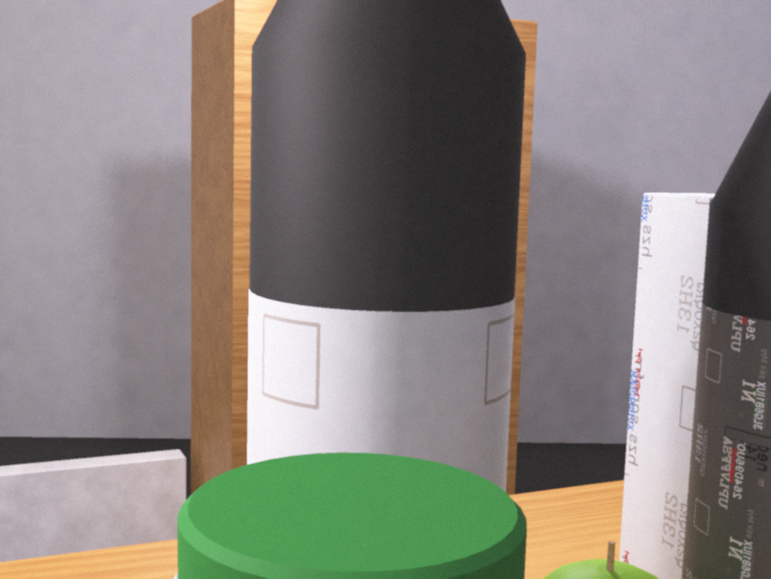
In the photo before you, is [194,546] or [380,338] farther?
[380,338]

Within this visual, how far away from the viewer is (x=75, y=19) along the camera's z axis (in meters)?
3.034

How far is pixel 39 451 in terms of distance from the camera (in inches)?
120.42

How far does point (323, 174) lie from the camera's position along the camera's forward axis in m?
0.279

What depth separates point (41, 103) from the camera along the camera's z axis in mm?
3064

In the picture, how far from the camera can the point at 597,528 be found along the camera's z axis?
535mm

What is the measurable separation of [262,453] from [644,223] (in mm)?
226

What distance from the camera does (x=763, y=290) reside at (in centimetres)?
32.0

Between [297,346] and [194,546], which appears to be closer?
[194,546]

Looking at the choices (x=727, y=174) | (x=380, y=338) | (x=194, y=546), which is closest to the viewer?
(x=194, y=546)

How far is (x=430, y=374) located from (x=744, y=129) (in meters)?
3.192

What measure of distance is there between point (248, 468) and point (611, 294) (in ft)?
10.282

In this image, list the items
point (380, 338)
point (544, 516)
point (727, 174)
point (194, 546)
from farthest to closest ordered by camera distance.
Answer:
point (544, 516) → point (727, 174) → point (380, 338) → point (194, 546)

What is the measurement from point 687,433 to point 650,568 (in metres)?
0.071

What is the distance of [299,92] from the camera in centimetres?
28.0

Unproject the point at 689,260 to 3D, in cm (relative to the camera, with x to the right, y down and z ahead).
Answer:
(13.2, -1.3, 42.1)

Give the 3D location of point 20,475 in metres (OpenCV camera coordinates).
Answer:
(-0.720, 0.367, 1.913)

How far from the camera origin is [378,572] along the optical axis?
6.65 inches

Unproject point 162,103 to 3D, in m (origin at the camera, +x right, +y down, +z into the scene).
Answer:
(-0.708, -0.591, 3.085)

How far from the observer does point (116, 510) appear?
2.000 m

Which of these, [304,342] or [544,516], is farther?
[544,516]

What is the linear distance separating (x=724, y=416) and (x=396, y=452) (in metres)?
0.124

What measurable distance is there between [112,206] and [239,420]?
1.558m
